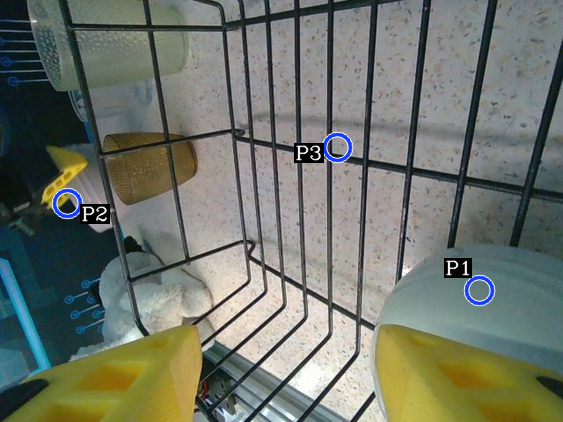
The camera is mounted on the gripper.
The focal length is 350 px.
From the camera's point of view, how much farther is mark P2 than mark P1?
59.4 centimetres

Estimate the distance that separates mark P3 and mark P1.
13.1 centimetres

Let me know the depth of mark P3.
23.1 centimetres

